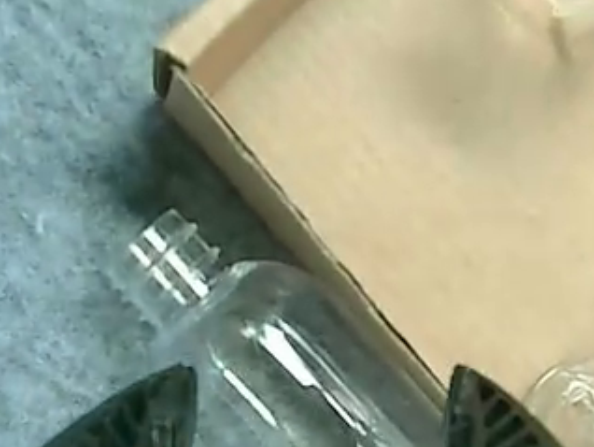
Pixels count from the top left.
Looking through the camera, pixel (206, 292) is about 17.5cm away.
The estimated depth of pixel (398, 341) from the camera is 15.8cm.
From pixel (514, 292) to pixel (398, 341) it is 4.0cm.
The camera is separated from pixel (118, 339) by 17.2cm.
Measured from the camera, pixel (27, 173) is 17.0cm away.
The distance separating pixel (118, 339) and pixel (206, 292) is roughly 2.0cm.
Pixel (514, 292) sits 18.5cm from the camera.
